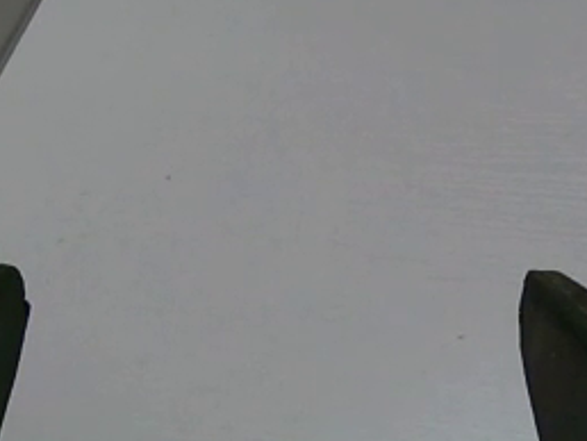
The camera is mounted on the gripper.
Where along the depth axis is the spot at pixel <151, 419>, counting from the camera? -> approximately 40.0 centimeters
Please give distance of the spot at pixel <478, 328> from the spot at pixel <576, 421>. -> approximately 28.1 centimeters
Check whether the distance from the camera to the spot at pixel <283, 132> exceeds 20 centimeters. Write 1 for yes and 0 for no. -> 1
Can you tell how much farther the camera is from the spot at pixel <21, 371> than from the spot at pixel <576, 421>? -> approximately 30.9 centimeters
